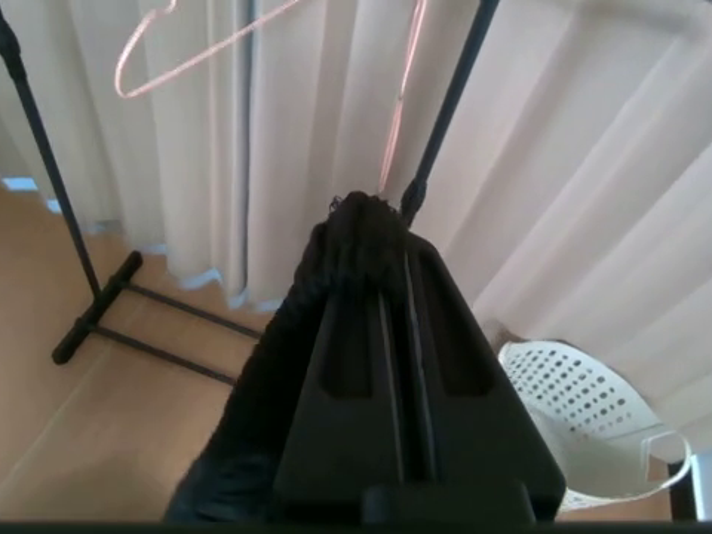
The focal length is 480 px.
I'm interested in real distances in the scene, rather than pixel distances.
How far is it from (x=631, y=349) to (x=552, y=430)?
39.5cm

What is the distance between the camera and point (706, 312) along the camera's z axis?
100.1 cm

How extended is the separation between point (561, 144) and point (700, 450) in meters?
1.069

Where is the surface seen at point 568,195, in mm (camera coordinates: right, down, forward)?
(391, -132, 888)

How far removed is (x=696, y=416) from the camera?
1261 millimetres

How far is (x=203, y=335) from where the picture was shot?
57.06 inches

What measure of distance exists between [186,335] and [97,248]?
44.5 centimetres

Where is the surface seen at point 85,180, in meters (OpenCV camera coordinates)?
(-0.811, -0.260, 1.428)

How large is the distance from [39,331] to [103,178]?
47.5cm

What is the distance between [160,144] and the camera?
1113 millimetres

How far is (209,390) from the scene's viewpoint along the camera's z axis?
135.4cm

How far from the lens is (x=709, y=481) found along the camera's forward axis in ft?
4.270

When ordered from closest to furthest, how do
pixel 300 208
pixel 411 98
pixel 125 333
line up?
pixel 411 98 → pixel 300 208 → pixel 125 333

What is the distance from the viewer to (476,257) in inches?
44.27

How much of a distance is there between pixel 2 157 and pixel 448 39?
59.06 inches

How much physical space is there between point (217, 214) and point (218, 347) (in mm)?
400

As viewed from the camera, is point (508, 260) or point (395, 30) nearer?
point (395, 30)

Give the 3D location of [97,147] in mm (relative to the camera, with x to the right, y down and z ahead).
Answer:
(-712, -329, 1312)

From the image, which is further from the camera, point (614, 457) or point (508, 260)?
point (614, 457)

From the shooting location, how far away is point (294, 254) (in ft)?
4.448

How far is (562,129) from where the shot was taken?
0.826m

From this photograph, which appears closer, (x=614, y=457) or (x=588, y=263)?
(x=588, y=263)

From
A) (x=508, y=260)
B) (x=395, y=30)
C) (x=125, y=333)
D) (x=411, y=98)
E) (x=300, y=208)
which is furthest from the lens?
(x=125, y=333)
